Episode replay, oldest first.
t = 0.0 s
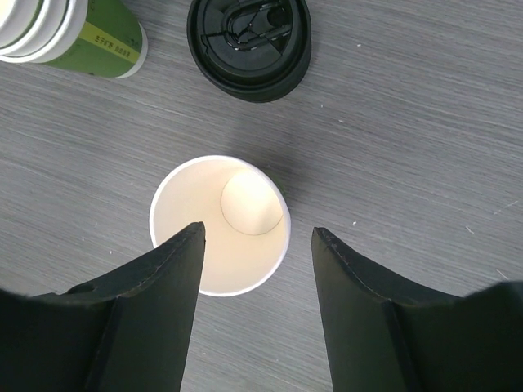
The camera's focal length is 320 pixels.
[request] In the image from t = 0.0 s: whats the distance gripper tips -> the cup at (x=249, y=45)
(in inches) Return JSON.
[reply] {"answer_in": 5.5}
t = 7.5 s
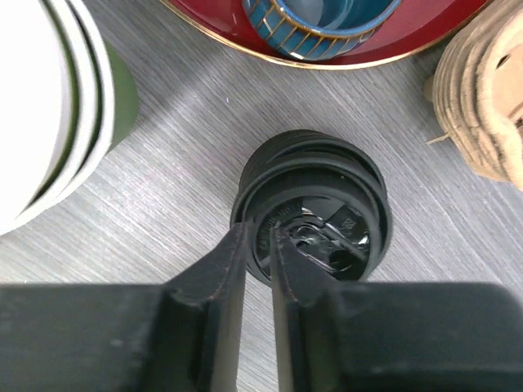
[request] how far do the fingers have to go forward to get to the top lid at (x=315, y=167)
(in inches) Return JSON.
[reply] {"answer_in": 1.3}
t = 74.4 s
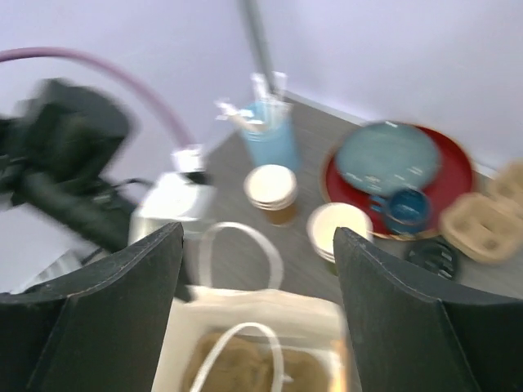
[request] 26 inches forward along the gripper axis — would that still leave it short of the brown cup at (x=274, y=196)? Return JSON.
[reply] {"answer": false}
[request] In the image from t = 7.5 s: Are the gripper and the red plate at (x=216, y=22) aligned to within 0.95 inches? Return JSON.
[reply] {"answer": false}
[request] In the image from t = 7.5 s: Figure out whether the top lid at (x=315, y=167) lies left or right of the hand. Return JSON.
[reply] {"answer": "right"}
